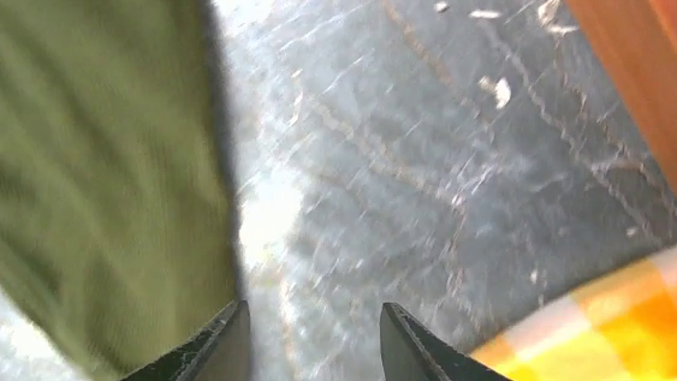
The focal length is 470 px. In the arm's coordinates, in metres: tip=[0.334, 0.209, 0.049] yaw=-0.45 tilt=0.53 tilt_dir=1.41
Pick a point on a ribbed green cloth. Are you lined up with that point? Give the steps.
Ribbed green cloth: at (83, 189)
Where the gripper would land: (329, 274)
Gap right in the image ~ -0.086 m
Gap up in the image ~ 0.034 m
Image right, in the arm's axes = (cos(yaw), sin(yaw)) = (cos(-0.45), sin(-0.45)) = (0.900, -0.435)
Image up, in the arm's axes = (-sin(yaw), cos(yaw)) = (0.435, 0.900)
Move = gap right * image right + gap up * image up = -0.086 * (0.900, -0.435) + 0.034 * (0.435, 0.900) = (-0.063, 0.068) m
New position = tip + move = (0.334, 0.209) + (-0.063, 0.068) = (0.271, 0.277) m
Distance to move = sqrt((-0.063)**2 + 0.068**2) = 0.093 m
Lined up (within 0.02 m)? 0.093 >= 0.02, so no
